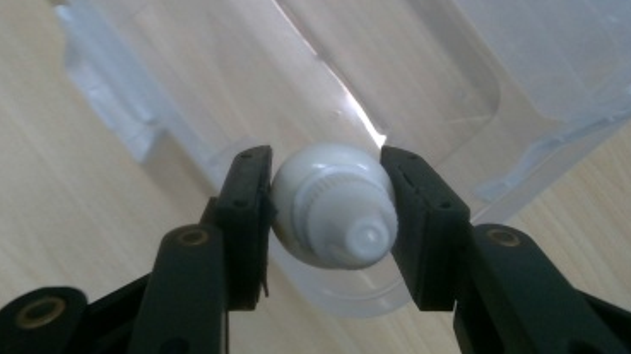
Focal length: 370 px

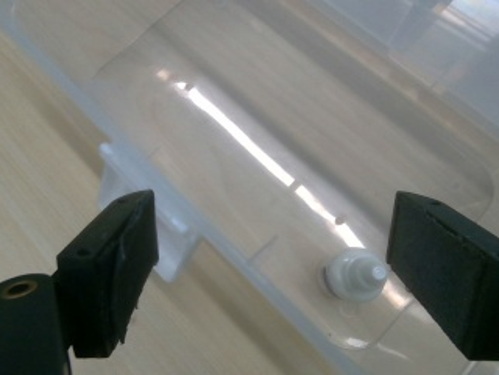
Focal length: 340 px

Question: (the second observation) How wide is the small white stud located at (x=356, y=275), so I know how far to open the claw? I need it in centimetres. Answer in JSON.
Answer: {"answer_cm": 4.3}

